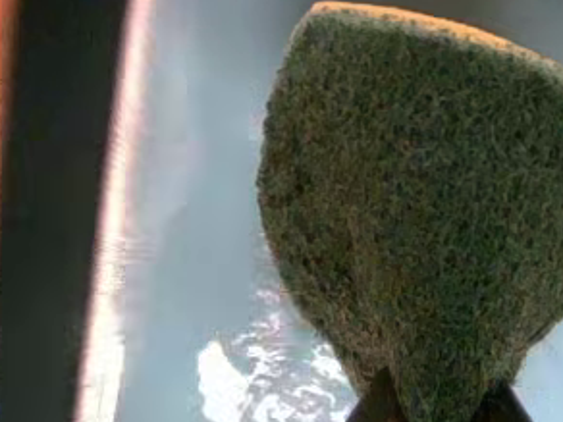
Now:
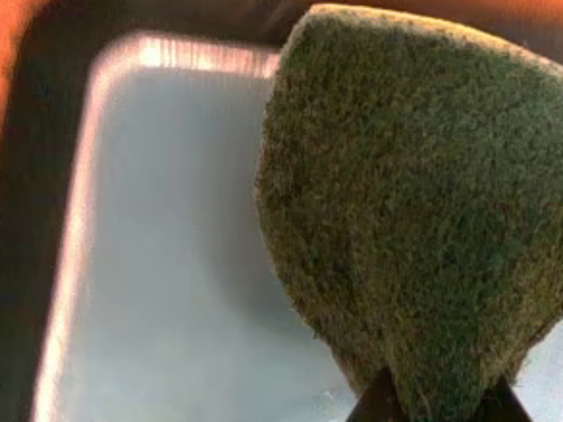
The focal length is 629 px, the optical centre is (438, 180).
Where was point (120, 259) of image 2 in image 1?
[185, 147]
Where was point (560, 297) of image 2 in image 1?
on the gripper
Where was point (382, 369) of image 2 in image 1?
on the gripper
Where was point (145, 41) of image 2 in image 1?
out of view
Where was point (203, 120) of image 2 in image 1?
out of view
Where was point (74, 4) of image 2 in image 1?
out of view
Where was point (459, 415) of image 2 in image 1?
on the gripper
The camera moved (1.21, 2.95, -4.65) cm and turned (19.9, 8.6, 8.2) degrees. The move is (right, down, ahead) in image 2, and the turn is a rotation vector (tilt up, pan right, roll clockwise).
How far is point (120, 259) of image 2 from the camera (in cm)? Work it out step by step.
Match in image 1: (185, 147)
Lens distortion: small
Without the rotation = (185, 147) rotated by (-19.9, -8.6, -8.2) degrees = (63, 427)
Parallax in y = 427 - 259 = 168 px
Pixels from centre = 427 - 180 = 247 px
Depth = (focal length * move down - pixels from centre * move ahead) / parallax = (629 * 2.95 - 247 * (-4.65)) / 168 = (1855.55 - (-1148.55)) / 168 = 3004.1 / 168 = 17.9 cm
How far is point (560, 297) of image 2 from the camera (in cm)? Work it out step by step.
Match in image 1: it moves with the camera, so can't triangulate
Estimated depth ~ 8.8 cm
